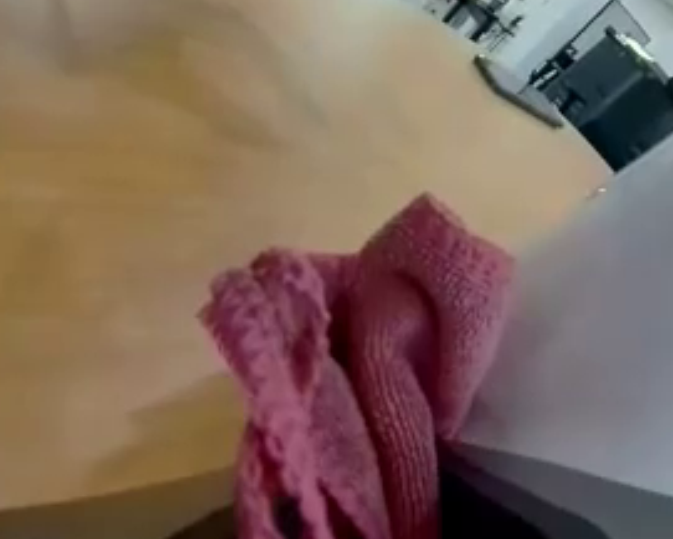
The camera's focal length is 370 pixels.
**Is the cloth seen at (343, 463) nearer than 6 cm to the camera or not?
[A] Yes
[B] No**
B

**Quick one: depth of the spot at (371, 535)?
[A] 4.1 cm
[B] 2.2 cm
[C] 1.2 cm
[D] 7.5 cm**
D

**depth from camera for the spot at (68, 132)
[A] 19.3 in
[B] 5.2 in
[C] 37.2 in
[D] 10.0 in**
B

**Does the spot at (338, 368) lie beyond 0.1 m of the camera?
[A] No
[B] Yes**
A

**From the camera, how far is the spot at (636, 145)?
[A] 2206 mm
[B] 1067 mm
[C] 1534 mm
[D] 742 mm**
C

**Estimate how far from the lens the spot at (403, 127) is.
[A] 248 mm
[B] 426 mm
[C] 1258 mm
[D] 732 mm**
A

